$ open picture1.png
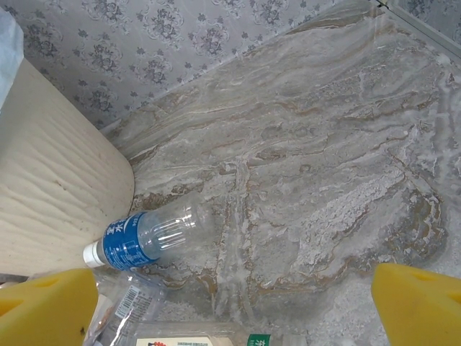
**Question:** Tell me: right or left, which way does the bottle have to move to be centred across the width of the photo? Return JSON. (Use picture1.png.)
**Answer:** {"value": "right"}

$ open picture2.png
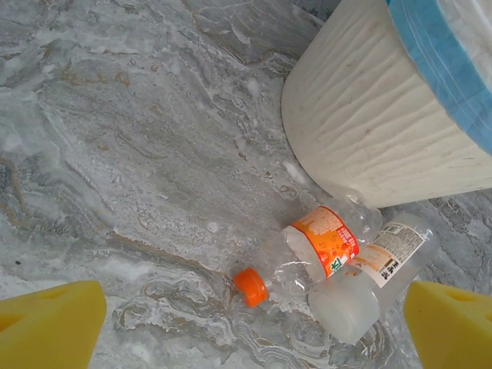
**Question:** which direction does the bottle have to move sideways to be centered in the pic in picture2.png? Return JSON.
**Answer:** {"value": "left"}

